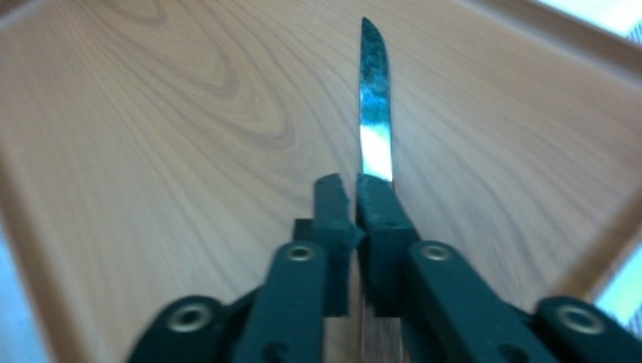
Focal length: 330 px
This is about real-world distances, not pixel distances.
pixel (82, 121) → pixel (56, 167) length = 29 millimeters
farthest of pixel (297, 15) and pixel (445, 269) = pixel (297, 15)
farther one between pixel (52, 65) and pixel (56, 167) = pixel (52, 65)
